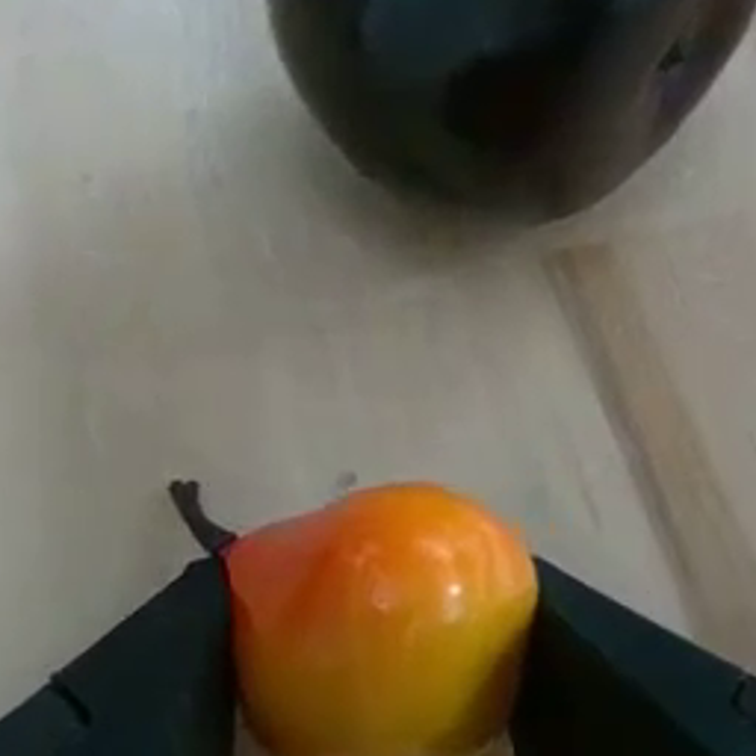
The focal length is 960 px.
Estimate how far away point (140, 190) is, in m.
0.140
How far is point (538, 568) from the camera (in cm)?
10.2
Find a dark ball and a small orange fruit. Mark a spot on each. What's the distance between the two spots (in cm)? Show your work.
Dark ball: pixel (518, 39), depth ~ 9.7 cm
Small orange fruit: pixel (373, 657), depth ~ 8.1 cm
Gap across the image ~ 6.1 cm
Depth gap = 9.7 - 8.1 = 1.6 cm
Distance = sqrt(gap across the image**2 + depth gap**2) = sqrt(6.1**2 + 1.6**2) = 6.3 cm
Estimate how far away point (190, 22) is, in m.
0.155
